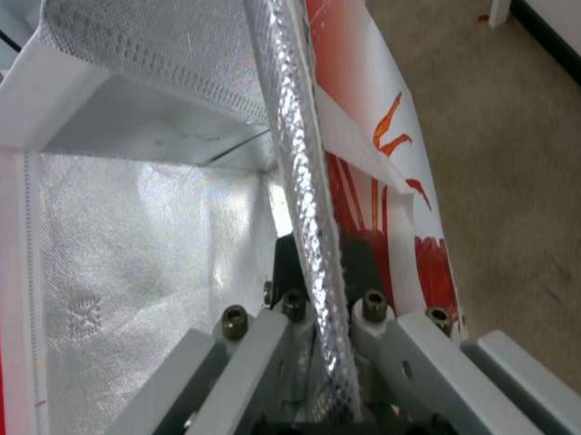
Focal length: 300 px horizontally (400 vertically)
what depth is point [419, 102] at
93.6 centimetres.
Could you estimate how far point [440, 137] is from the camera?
87.4 centimetres.
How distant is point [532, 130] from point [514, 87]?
12.0 centimetres.
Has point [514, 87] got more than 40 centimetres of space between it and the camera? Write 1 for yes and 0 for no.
1
